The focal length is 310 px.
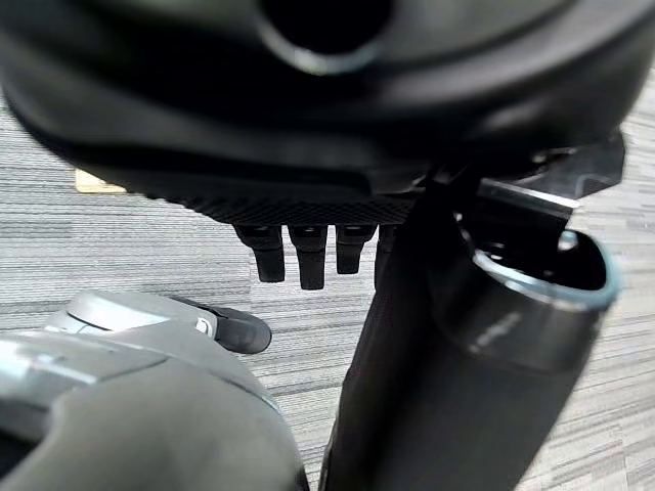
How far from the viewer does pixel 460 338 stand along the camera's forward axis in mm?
61

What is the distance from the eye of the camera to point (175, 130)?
56 mm

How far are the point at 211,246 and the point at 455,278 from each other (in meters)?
0.540

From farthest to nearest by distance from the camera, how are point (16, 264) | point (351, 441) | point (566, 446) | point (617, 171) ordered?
point (566, 446)
point (16, 264)
point (351, 441)
point (617, 171)

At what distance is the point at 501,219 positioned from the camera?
64mm

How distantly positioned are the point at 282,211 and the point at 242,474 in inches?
2.56

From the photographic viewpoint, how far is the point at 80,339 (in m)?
0.089

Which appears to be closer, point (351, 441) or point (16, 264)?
point (351, 441)

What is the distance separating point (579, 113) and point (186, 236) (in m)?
0.566

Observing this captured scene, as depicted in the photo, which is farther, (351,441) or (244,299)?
(244,299)

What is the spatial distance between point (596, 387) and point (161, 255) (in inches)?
39.64

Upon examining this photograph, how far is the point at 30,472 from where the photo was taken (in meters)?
0.046

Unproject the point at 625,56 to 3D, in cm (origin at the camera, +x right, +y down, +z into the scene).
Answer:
(4.4, -3.1, 4.7)

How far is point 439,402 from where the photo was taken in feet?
0.221

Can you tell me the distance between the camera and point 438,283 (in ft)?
0.206

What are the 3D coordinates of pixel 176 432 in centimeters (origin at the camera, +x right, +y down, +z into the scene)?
(-3.8, 4.0, 7.1)

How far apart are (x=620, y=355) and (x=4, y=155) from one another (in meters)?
1.338

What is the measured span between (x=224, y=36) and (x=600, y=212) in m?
0.992

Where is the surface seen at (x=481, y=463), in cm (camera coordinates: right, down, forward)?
(3.0, 4.5, 6.7)

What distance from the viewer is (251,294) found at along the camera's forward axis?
1.791 feet

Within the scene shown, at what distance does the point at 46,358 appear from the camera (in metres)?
0.068

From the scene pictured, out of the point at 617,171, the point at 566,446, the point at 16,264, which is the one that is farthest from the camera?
the point at 566,446

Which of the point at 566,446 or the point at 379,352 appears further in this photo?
the point at 566,446
